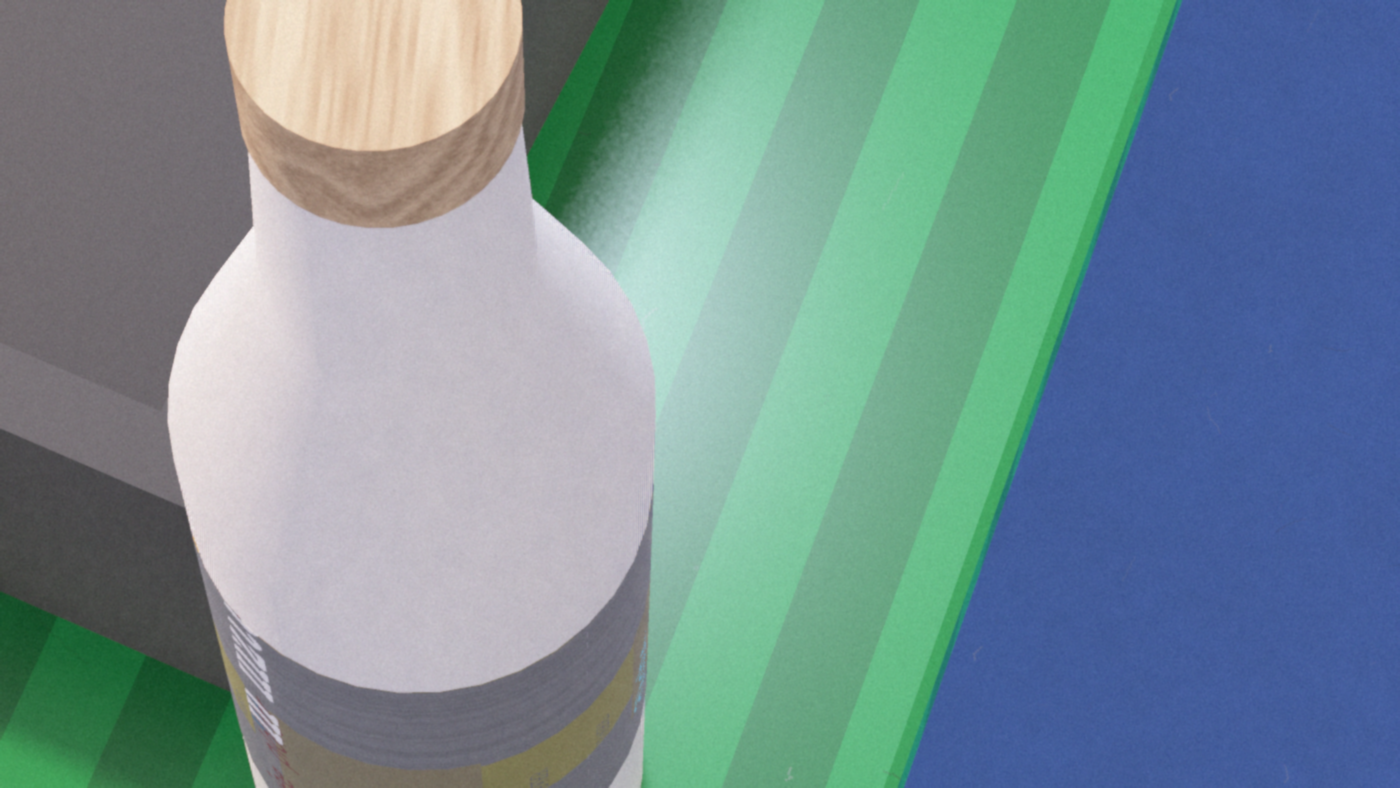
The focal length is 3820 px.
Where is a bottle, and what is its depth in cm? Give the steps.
Location: (414, 422)
Endpoints: (169, 394), (654, 394)
Size in pixels = 654 − 169 = 485 px
True size ≈ 5.9 cm
Distance from the camera = focal length × true size ÷ size in pixels = 3820 × 5.9 ÷ 485 = 46.5 cm
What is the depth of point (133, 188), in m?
0.63
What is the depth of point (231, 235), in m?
0.63
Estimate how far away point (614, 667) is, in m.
0.51
